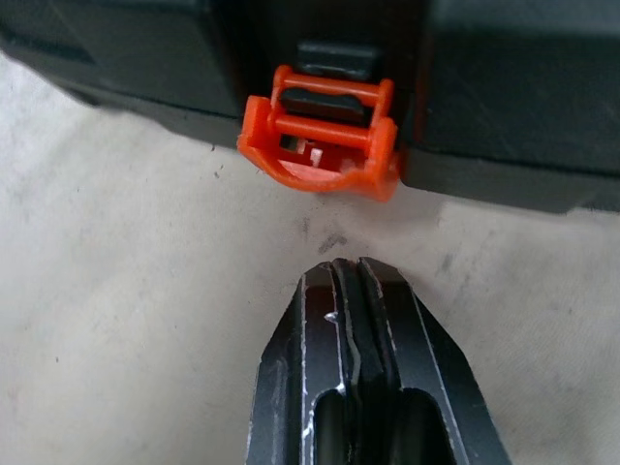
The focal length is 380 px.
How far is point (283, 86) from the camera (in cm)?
7.4
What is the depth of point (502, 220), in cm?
9.3
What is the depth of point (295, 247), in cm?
10.4
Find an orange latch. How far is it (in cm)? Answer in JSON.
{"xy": [336, 157], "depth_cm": 7.9}
